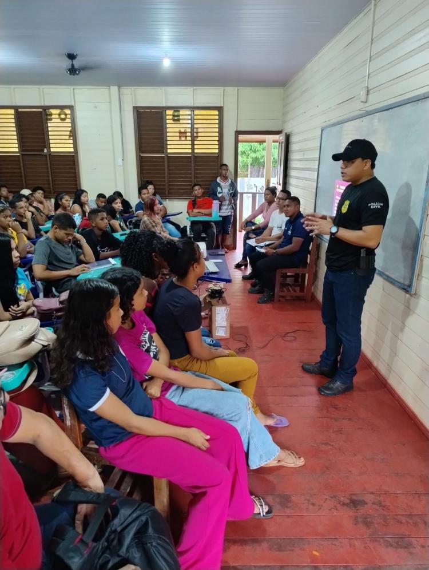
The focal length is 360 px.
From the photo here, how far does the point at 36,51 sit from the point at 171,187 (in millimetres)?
2989

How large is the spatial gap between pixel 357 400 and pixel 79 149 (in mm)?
6187

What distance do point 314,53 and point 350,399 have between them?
384 cm

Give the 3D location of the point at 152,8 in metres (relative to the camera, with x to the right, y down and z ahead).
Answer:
(-0.51, -2.26, 2.96)

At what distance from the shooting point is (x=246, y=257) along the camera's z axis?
5.69m

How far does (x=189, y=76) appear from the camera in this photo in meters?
5.41

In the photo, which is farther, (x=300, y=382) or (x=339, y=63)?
(x=339, y=63)

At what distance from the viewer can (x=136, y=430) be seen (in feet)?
4.30

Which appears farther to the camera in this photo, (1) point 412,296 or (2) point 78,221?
(2) point 78,221

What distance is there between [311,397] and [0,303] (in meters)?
2.09

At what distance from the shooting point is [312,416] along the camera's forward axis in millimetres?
2297

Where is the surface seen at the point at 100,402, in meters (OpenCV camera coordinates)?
(-0.39, 0.40, 1.22)

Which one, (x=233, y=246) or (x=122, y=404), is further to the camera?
(x=233, y=246)

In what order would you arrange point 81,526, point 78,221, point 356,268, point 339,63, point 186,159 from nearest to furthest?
point 81,526 → point 356,268 → point 339,63 → point 78,221 → point 186,159

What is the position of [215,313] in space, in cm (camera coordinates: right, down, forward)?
(1, 25, 313)

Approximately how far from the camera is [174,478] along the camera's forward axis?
1.33 meters

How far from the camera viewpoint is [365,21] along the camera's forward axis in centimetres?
291

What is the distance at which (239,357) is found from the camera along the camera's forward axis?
205 centimetres

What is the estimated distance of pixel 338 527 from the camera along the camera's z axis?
1.58 meters

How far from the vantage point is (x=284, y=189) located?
613cm

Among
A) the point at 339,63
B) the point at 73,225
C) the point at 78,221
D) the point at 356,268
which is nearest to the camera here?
the point at 356,268

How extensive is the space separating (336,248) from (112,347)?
1616mm

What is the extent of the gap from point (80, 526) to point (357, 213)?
2.05 m
